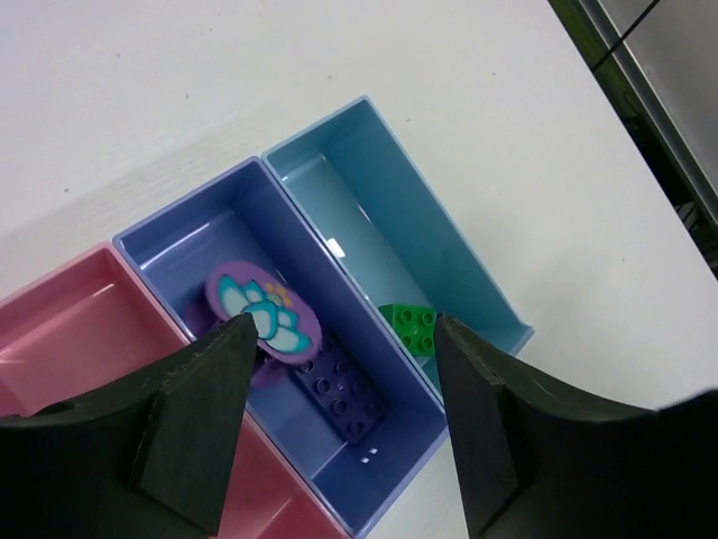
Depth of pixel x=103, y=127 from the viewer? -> It's roughly 24.7 cm from the lens.
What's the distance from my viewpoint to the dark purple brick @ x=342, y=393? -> Looks like 26.6 cm.
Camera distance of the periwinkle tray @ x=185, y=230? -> Approximately 24.2 cm.
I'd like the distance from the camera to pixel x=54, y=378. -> 21.2 cm.
